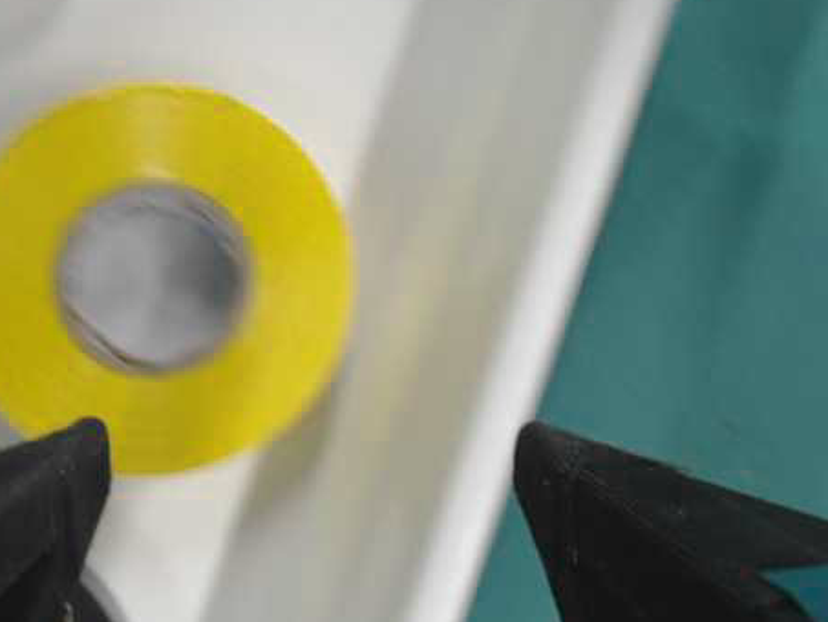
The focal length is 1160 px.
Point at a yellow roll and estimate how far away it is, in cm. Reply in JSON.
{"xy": [108, 141], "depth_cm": 21.0}
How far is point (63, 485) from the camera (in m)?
0.146
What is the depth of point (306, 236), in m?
0.215
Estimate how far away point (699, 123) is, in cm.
24.3
